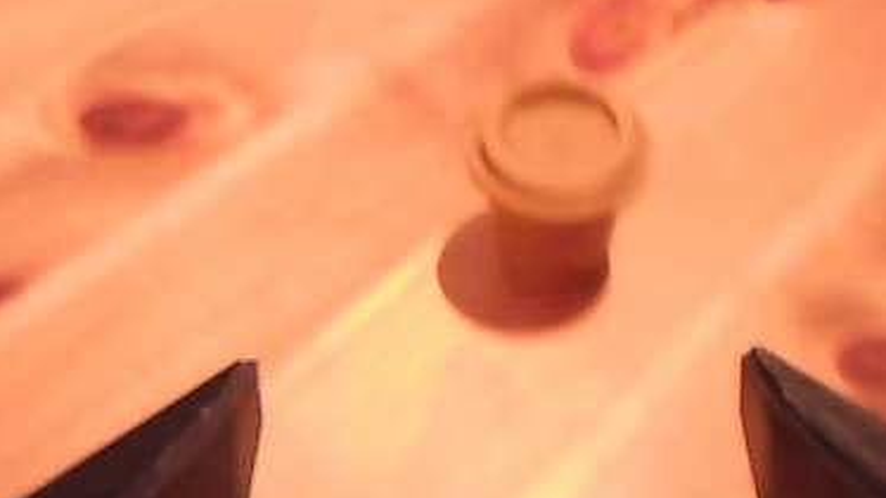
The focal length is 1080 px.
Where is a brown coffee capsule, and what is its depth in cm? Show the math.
Position in the image: (557, 148)
Endpoints: (492, 205), (646, 150)
Apparent size = √((646 - 492)² + (205 - 150)²) = 164 px
Physical size ≈ 2.7 cm
Distance = focal length × physical size / apparent size = 1080 × 2.7 / 164 = 17.8 cm
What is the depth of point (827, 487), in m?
0.105
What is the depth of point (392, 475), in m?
0.167
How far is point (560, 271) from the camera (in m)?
0.186
